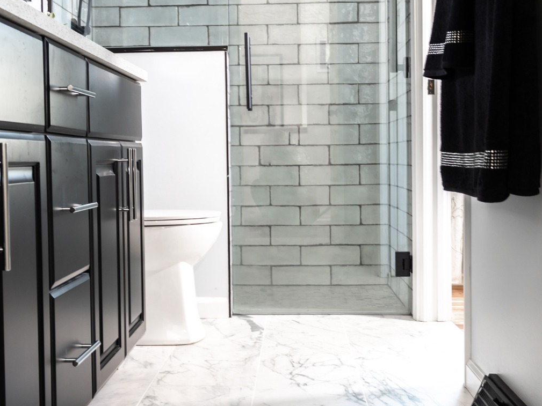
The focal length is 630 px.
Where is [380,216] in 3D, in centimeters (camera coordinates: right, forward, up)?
(48, 285, -6)

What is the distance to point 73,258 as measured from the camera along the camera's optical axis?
4.41 ft

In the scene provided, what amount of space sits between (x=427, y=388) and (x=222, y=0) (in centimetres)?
183

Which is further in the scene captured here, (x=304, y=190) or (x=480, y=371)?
(x=304, y=190)

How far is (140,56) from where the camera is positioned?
281 centimetres

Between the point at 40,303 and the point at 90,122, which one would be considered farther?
the point at 90,122

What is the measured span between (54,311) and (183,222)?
1.13m

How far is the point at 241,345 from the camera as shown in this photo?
7.91 feet

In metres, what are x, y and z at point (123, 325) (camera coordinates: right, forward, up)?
(-0.41, 1.75, -0.34)

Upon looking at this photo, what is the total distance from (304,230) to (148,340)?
859 millimetres

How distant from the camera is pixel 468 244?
195 cm

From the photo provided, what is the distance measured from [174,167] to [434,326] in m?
1.30

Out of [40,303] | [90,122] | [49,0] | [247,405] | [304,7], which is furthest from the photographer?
[304,7]

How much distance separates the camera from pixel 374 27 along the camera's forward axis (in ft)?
9.12

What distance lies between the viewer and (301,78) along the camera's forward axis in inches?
110

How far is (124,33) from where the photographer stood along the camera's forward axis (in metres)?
2.80

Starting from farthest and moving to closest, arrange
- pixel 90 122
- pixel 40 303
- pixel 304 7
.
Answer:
pixel 304 7 > pixel 90 122 > pixel 40 303

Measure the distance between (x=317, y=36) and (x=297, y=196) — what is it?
0.71 meters

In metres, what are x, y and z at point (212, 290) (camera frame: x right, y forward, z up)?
(-0.26, 2.85, -0.40)

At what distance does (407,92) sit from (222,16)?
0.88 meters

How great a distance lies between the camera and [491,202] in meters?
1.45

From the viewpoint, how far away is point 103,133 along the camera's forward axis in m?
1.60

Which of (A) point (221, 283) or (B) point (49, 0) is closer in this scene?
(B) point (49, 0)
